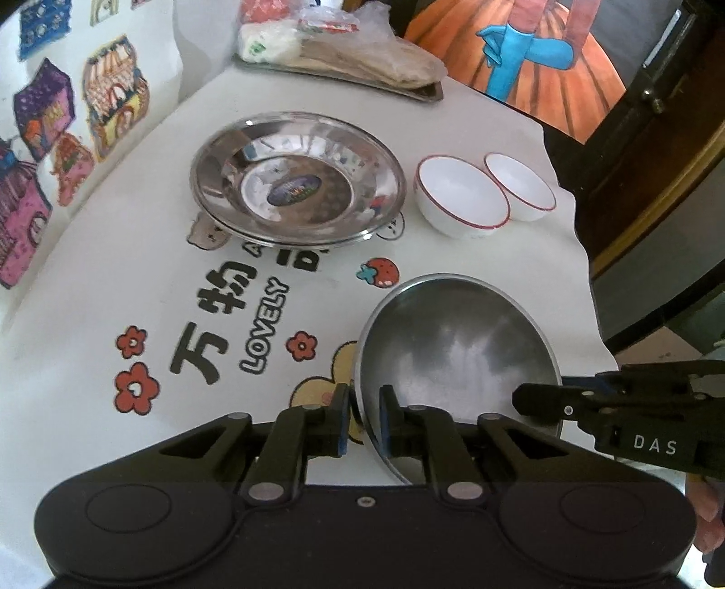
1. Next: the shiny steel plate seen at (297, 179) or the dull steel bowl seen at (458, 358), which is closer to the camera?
the dull steel bowl
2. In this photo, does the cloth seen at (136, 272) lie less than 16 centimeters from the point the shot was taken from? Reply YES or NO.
NO
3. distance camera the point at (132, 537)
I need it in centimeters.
3.8 centimeters
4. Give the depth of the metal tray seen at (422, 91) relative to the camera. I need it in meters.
0.407 meters
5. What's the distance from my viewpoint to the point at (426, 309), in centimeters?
18.7 centimeters
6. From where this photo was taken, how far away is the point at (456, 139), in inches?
15.0 inches
